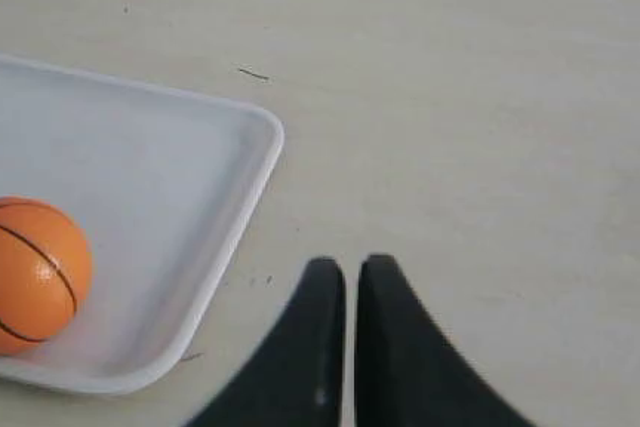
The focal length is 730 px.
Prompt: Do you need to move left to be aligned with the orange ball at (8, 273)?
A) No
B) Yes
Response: B

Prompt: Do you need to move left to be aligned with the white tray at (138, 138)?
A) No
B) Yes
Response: B

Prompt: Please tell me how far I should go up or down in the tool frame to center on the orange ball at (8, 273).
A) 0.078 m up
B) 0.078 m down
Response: B

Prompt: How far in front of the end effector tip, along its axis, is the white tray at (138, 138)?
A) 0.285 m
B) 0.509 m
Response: A

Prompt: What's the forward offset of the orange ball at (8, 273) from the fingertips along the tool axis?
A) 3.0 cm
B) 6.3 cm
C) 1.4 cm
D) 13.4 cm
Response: D

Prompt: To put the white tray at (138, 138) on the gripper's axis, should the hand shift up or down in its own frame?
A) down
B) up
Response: A

